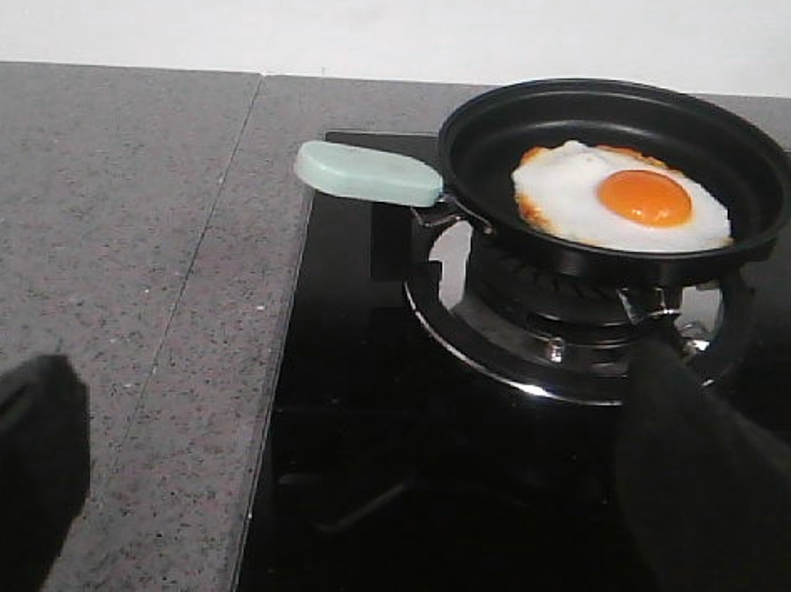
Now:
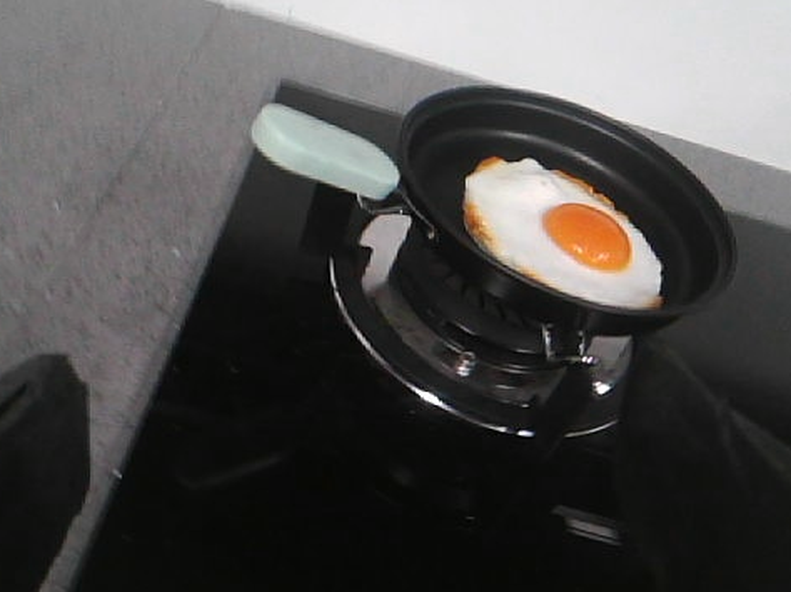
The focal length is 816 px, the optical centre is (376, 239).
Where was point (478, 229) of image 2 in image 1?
[533, 215]
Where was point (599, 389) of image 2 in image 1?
[700, 345]
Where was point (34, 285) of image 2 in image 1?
[140, 364]
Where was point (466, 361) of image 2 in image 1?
[556, 346]
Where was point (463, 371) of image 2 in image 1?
[556, 357]
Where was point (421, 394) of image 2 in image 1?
[518, 386]
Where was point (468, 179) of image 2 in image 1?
[515, 173]
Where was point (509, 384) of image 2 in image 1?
[607, 360]
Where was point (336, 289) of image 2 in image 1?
[416, 308]
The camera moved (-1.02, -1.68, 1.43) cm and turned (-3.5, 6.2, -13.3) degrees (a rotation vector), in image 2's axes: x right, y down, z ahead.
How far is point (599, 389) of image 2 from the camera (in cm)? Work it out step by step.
Same point in image 1: (700, 345)
Lens distortion: small
With the camera's turn undone = (700, 345) rotated by (3.5, -6.2, 13.3) degrees = (575, 351)
Parallax in y = 351 - 389 = -38 px
Pixels from centre = 351 - 239 = 112 px
Depth = (focal length * move down - pixels from centre * move ahead) / parallax = (816 * (-1.68) - 112 * 1.43) / (-38) = (-1370.88 - 160.16) / (-38) = -1531.04 / (-38) = 40.3 cm
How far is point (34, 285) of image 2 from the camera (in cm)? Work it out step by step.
Same point in image 1: (140, 364)
Lens distortion: small
With the camera's turn undone = (140, 364) rotated by (3.5, -6.2, 13.3) degrees = (25, 248)
Parallax in y = 248 - 285 = -37 px
Pixels from centre = 248 - 239 = 9 px
Depth = (focal length * move down - pixels from centre * move ahead) / parallax = (816 * (-1.68) - 9 * 1.43) / (-37) = (-1370.88 - 12.87) / (-37) = -1383.75 / (-37) = 37.4 cm
